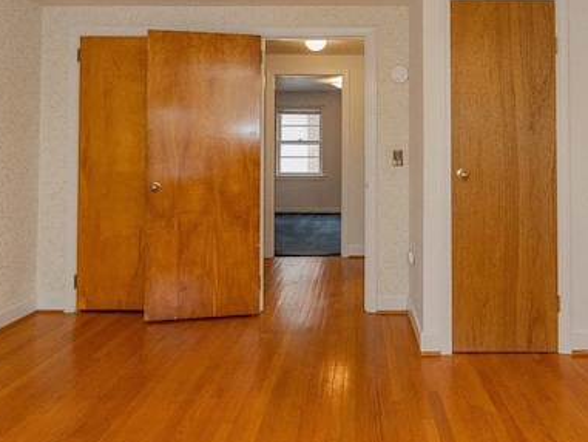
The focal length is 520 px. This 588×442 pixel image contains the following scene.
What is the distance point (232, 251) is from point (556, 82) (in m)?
2.33

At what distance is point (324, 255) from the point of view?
20.3ft

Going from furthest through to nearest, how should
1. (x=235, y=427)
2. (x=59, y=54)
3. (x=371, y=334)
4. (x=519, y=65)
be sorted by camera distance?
(x=59, y=54) > (x=371, y=334) > (x=519, y=65) > (x=235, y=427)

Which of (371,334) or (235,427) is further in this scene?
(371,334)

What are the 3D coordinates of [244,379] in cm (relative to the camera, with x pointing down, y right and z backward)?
(77, -23, -263)

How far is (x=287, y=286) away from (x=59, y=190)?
195 centimetres

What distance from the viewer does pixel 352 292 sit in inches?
172

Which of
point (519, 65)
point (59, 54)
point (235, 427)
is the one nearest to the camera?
point (235, 427)

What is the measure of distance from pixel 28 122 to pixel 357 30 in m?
2.36

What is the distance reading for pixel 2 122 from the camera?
3.51 m

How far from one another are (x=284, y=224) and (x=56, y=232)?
5407 millimetres

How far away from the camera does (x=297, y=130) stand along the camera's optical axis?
1059 cm

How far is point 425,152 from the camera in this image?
288cm

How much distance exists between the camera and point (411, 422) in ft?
6.91

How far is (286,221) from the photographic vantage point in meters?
9.58

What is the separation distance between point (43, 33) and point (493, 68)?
10.2 feet

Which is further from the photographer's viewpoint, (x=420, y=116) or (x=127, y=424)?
(x=420, y=116)

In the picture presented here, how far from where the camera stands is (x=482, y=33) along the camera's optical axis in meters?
2.80

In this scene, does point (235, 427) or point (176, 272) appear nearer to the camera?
point (235, 427)

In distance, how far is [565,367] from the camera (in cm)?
264

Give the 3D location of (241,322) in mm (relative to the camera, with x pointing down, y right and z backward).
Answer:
(683, -344, -3629)

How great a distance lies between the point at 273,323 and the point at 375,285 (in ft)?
2.55

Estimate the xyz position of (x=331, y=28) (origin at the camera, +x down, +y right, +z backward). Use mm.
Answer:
(-1354, 267, -3615)
